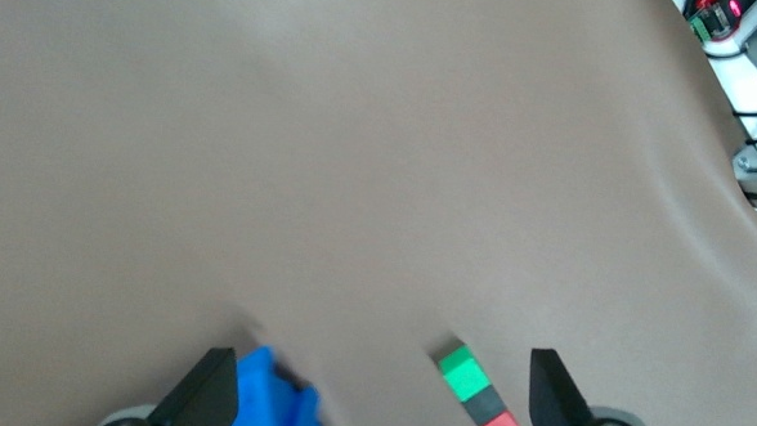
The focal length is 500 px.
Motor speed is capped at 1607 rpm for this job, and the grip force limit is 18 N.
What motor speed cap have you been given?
1607 rpm
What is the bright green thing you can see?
A small green block
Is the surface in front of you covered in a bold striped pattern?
No, the surface is a plain greyish beige with no stripes.
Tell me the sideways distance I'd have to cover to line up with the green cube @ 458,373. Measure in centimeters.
right 5.6
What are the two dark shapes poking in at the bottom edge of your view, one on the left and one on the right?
They look like the two fingers of your own gripper.
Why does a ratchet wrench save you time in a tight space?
It lets the handle swing back without turning the fastener, so you needn't lift it off and reset it.
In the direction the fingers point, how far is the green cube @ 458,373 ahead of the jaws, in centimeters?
35.3
